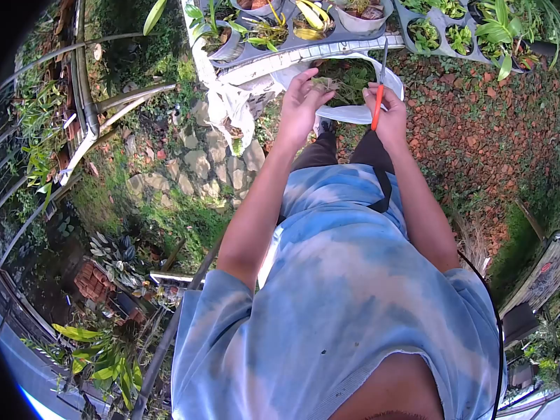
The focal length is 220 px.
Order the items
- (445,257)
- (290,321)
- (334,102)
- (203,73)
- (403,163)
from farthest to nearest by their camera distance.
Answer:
1. (334,102)
2. (203,73)
3. (403,163)
4. (445,257)
5. (290,321)

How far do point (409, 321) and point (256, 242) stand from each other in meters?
0.27

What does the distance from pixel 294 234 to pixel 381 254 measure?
0.14 meters

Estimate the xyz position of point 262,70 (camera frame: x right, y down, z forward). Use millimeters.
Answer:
(-55, -358, 471)

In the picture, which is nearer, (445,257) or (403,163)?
(445,257)

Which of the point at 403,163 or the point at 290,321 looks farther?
the point at 403,163

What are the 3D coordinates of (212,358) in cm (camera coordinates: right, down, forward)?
(-7.4, 15.0, 17.5)

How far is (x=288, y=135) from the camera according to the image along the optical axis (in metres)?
0.35

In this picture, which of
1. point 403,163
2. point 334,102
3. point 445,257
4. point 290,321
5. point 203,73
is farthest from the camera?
point 334,102

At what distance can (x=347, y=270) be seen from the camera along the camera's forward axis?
0.23 m

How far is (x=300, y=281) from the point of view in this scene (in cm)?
24.3

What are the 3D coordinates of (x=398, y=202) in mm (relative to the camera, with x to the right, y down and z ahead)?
(244, -17, 398)

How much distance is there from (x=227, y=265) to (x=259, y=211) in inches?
4.40

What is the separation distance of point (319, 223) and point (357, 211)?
6.3cm

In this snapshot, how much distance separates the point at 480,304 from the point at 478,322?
3.8 centimetres

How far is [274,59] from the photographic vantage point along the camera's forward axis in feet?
1.45

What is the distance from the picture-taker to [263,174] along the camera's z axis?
1.216 feet

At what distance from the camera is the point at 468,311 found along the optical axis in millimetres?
166

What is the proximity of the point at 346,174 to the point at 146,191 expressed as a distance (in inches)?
74.00

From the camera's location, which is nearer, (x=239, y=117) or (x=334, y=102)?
(x=239, y=117)

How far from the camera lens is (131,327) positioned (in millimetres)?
953

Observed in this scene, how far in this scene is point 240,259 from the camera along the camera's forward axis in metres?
0.36

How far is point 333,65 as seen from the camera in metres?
0.75
